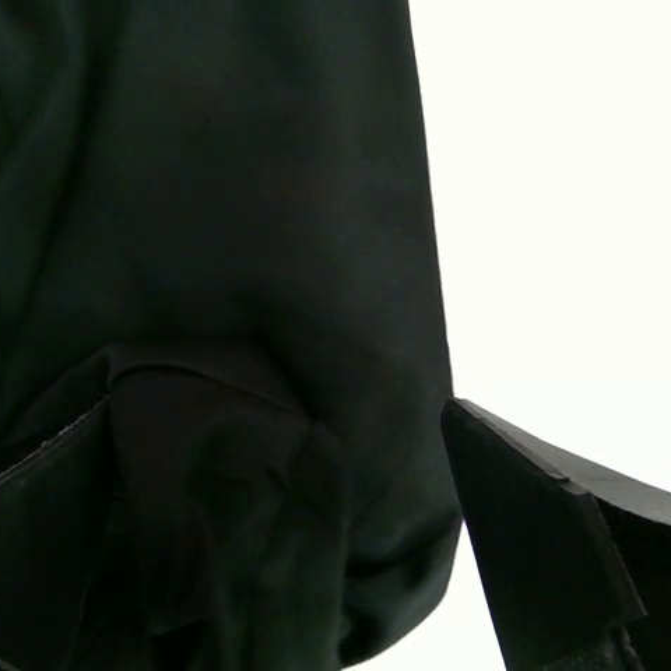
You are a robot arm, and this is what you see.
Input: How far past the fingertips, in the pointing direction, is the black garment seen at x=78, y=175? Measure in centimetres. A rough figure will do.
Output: 4 centimetres
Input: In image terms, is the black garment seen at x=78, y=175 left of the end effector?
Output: yes
